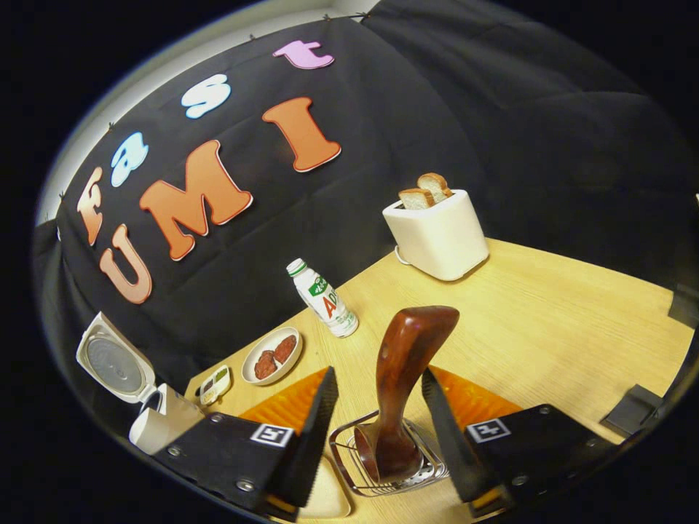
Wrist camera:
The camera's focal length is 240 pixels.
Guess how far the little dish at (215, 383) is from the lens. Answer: 51.4 cm.
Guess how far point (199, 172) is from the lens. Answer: 56.5 cm.
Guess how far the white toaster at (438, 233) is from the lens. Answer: 35.5 cm.
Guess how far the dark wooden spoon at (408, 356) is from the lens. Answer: 8.3 cm.
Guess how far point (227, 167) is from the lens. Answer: 58.8 cm.
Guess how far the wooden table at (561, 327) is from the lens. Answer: 18.3 cm.
